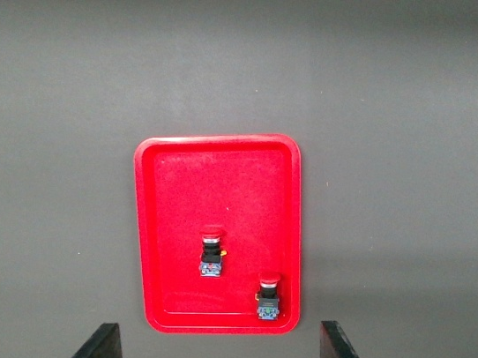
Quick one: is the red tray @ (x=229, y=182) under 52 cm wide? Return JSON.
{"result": true}
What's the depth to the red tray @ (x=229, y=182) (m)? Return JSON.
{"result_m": 0.57}
